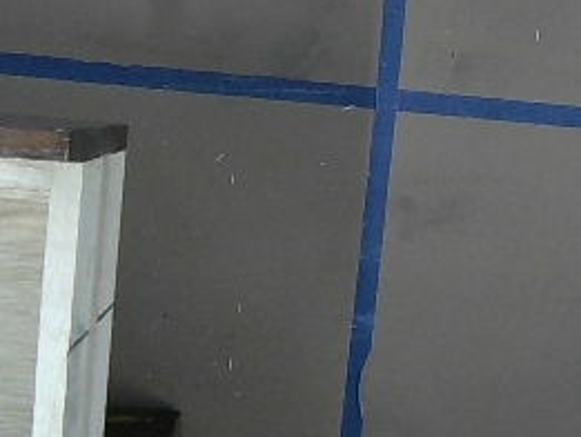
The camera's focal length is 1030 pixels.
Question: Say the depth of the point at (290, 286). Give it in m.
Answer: 0.483 meters

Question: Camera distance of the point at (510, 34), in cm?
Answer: 45.4 centimeters

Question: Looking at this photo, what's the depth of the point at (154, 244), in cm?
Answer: 48.3 centimeters

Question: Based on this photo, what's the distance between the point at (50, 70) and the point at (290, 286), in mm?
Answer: 145 millimeters

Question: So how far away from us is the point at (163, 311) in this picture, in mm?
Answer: 489 millimeters

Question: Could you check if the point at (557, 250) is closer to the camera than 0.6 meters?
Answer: Yep

